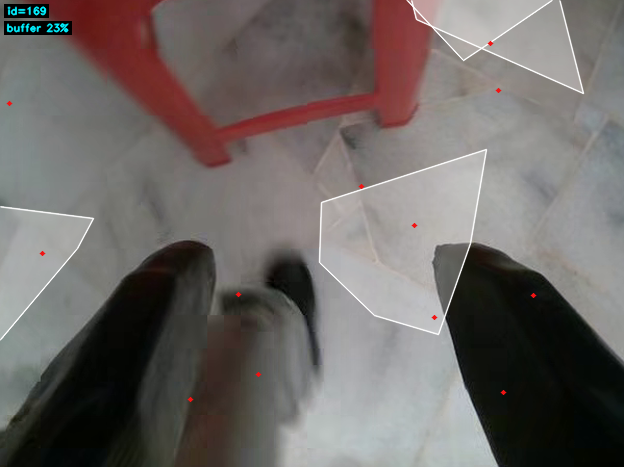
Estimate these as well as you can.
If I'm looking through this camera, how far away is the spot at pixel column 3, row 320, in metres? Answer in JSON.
{"value_m": 0.676}
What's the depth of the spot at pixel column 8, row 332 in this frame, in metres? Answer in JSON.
{"value_m": 0.675}
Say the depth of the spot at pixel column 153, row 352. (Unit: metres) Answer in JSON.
{"value_m": 0.062}
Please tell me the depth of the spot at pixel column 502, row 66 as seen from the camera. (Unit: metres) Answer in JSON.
{"value_m": 0.617}
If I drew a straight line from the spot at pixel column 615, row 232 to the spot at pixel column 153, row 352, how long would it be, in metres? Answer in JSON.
{"value_m": 0.711}
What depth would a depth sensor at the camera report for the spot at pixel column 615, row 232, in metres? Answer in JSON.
{"value_m": 0.602}
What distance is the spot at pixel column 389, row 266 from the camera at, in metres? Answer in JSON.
{"value_m": 0.611}
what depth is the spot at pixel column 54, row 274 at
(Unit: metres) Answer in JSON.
{"value_m": 0.667}
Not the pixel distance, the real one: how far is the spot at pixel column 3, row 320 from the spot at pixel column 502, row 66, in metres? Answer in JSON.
{"value_m": 0.887}
